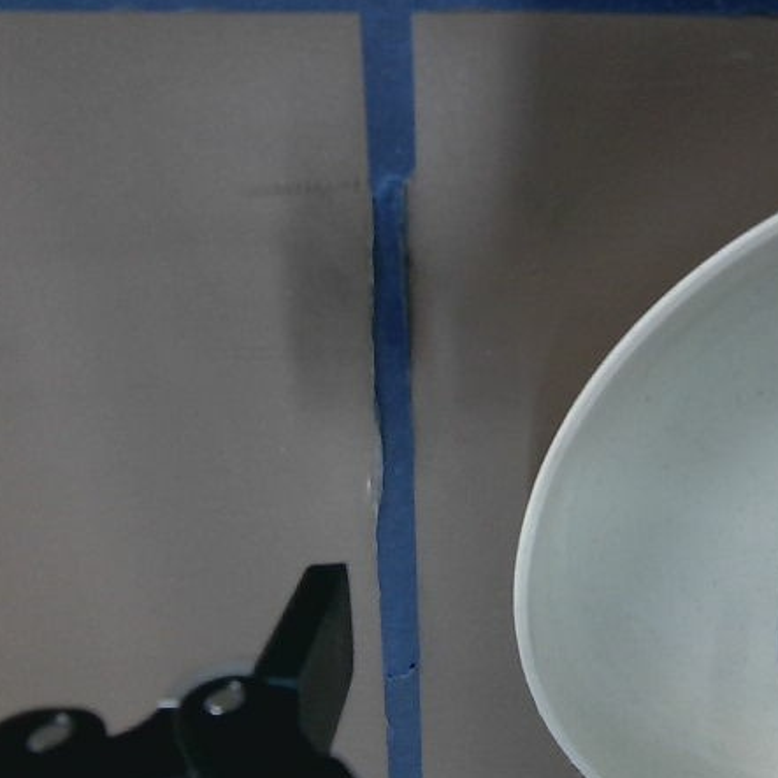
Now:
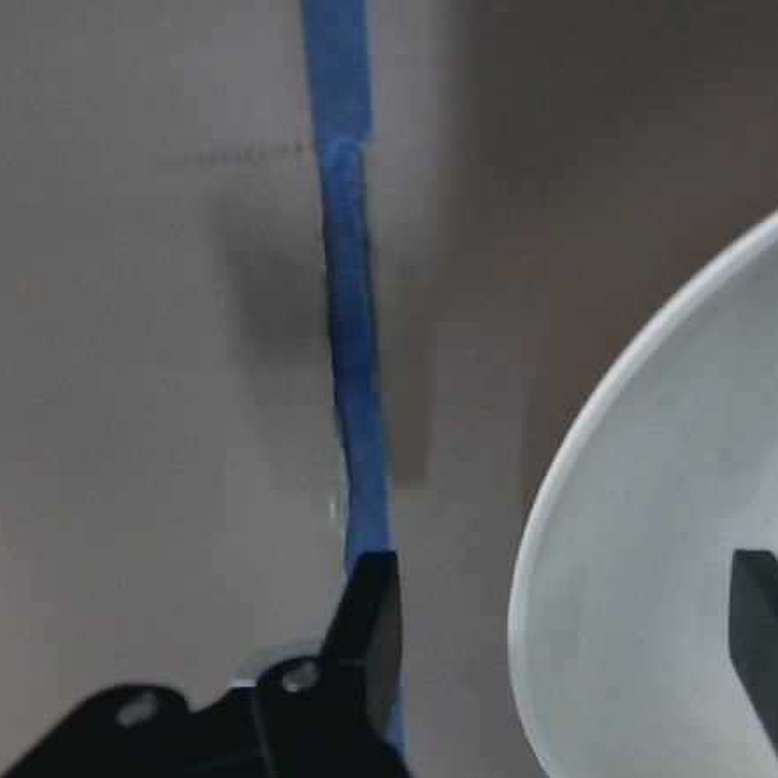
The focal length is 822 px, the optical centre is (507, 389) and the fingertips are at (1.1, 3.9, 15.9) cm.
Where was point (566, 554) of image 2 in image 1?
[564, 531]
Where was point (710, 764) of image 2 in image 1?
[695, 735]
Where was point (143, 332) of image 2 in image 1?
[221, 329]
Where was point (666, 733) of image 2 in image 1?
[653, 700]
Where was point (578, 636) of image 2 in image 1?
[576, 606]
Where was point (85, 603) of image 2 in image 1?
[157, 561]
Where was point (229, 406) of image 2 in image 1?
[287, 393]
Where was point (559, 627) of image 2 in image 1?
[559, 596]
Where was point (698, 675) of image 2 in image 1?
[681, 649]
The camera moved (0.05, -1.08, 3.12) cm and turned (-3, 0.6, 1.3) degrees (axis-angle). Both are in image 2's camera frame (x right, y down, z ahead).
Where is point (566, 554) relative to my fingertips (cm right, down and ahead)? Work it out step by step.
Same point in image 1: (564, 531)
Lens distortion: small
With the camera's turn undone = (564, 531) rotated by (3, -0.6, -1.3) degrees = (558, 486)
Disparity in y = 486 - 554 = -68 px
Pixels from centre = 486 - 389 = 97 px
Depth = (focal length · move down - pixels from centre · move ahead) / disparity = (822 · (-1.08) - 97 · 3.12) / (-68) = (-887.76 - 302.64) / (-68) = -1190.4 / (-68) = 17.5 cm
Right of the camera = (x - centre x) · depth / focal length = (566 - 507) · 17.5 / 822 = 1.3 cm
Down from the camera = (y - centre y) · depth / focal length = (554 - 389) · 17.5 / 822 = 3.5 cm
From the fingertips = (right, down, depth) - fingertips = (1.3, 3.5, 17.5) - (1.1, 3.9, 15.9) = (0.2, -0.4, 1.6) cm
Is that point where the fingertips would close? no
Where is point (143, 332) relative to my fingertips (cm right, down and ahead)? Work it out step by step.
Same point in image 1: (221, 329)
Lens distortion: small
With the camera's turn undone = (221, 329) rotated by (3, -0.6, -1.3) degrees = (208, 292)
Disparity in x = 208 - 143 = 65 px
Pixels from centre = 208 - 507 = -299 px
Depth = (focal length · move right - pixels from centre · move ahead) / disparity = (822 · 0.05 - (-299) · 3.12) / 65 = (41.1 - (-932.88)) / 65 = 973.98 / 65 = 15.0 cm
Right of the camera = (x - centre x) · depth / focal length = (143 - 507) · 15.0 / 822 = -6.6 cm
Down from the camera = (y - centre y) · depth / focal length = (332 - 389) · 15.0 / 822 = -1.0 cm
From the fingertips = (right, down, depth) - fingertips = (-6.6, -1.0, 15.0) - (1.1, 3.9, 15.9) = (-7.7, -4.9, -0.9) cm
Is that point where the fingertips would close? no
